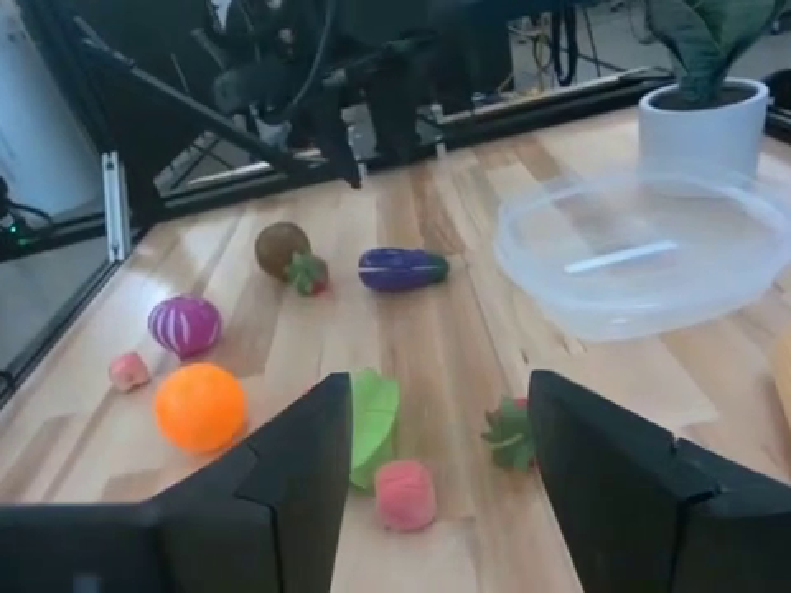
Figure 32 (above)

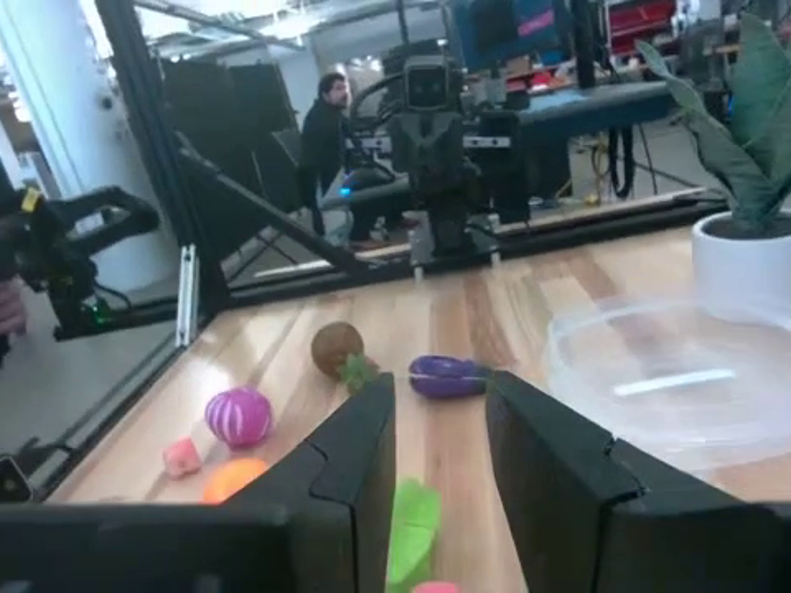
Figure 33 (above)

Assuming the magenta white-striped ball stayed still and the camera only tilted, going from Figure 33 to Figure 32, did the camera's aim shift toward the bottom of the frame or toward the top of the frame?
Toward the bottom of the frame
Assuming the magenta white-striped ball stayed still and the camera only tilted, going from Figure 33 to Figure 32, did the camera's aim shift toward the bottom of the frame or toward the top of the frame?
Toward the bottom of the frame
